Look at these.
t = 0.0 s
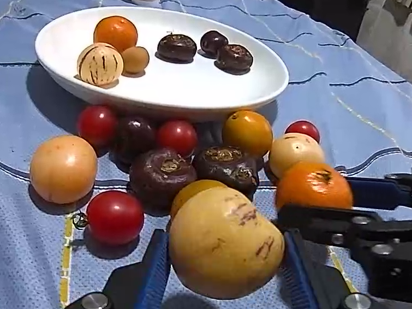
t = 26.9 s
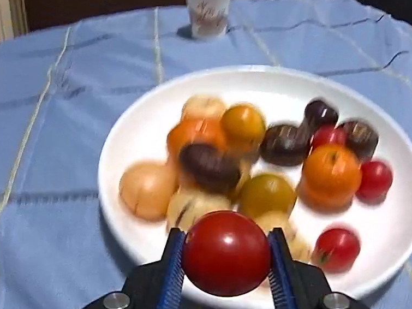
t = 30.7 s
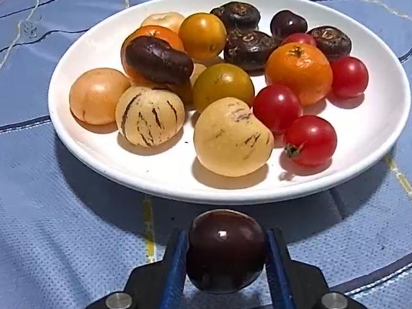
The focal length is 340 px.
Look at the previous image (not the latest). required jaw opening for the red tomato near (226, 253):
0.029 meters
